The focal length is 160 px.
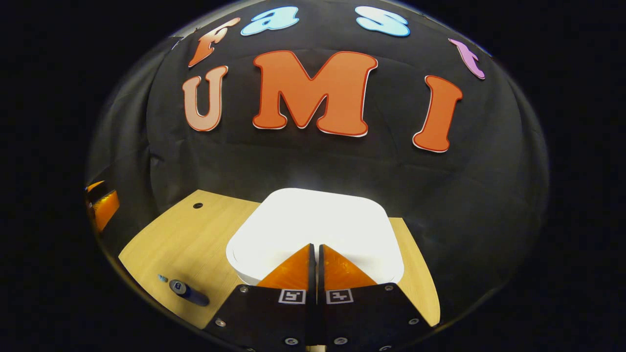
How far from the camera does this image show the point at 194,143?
484mm

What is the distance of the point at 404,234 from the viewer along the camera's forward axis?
505mm

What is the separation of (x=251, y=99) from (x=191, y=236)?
1.823 feet

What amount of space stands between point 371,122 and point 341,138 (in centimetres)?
9.9

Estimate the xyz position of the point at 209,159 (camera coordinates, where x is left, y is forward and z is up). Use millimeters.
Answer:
(426, 526, 96)

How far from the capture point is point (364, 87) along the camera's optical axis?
0.319m

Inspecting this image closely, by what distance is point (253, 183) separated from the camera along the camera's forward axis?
566 mm

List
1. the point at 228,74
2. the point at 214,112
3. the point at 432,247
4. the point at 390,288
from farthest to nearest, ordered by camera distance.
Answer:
the point at 432,247
the point at 214,112
the point at 228,74
the point at 390,288

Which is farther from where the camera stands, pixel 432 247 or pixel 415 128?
pixel 432 247

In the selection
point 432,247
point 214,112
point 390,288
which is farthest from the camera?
point 432,247

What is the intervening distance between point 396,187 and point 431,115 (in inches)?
12.06

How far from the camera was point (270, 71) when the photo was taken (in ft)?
1.020

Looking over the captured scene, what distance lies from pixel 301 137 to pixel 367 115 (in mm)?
198

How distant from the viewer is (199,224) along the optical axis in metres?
0.461

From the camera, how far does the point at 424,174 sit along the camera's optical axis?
447mm

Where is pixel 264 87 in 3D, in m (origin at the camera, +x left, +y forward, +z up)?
(0.137, 0.344, 0.292)

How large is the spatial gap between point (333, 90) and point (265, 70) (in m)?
0.200

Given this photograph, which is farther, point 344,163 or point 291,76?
point 344,163

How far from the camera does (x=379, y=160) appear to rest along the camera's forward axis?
44.4 cm

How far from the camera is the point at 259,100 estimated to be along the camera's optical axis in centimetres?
37.2

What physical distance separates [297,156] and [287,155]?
0.030 meters

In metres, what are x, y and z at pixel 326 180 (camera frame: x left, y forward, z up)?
(-0.042, 0.512, 0.001)
